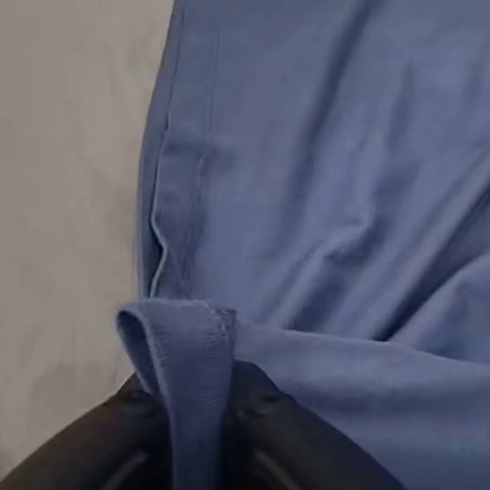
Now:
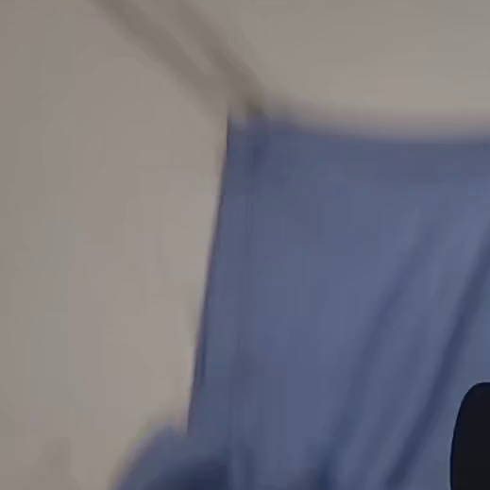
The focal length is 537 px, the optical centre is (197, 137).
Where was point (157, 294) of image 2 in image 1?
[95, 53]
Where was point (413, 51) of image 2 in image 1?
out of view
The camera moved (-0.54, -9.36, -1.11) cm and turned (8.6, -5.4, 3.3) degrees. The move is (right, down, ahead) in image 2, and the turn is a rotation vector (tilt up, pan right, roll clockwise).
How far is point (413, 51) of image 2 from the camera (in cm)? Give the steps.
Match in image 1: out of view, so can't triangulate
Depth by eye ≈ 47.0 cm
